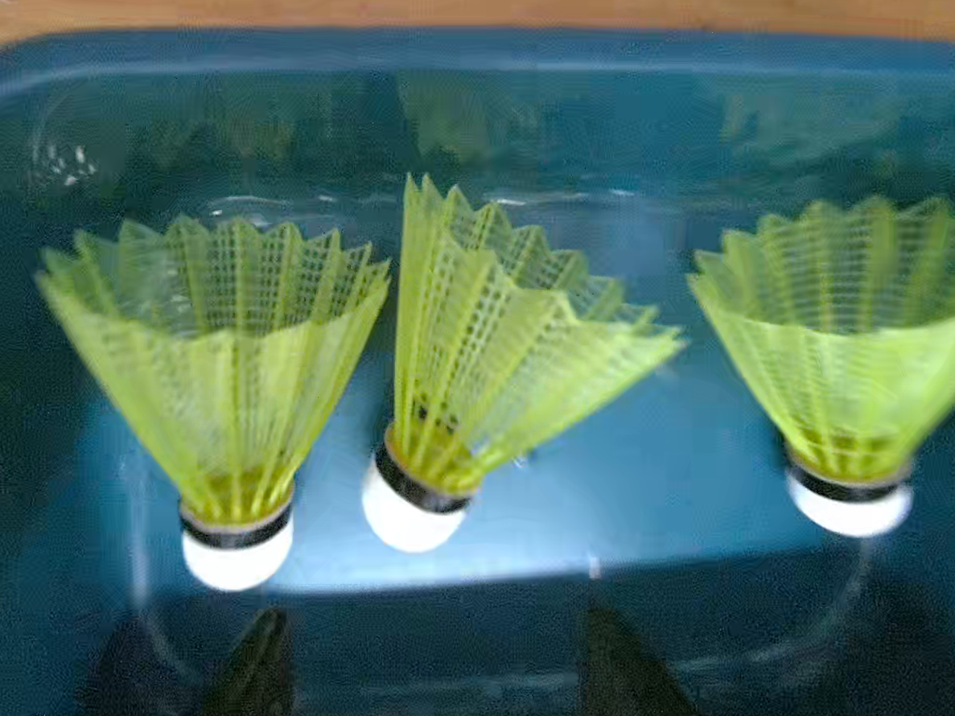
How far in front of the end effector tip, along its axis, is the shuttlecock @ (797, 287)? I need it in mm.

Around 68 millimeters to go.

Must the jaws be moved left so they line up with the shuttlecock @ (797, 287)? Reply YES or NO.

NO.

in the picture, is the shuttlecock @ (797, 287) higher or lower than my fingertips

The shuttlecock @ (797, 287) is higher in the picture.

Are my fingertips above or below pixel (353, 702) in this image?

In the image, the fingertips are above pixel (353, 702).

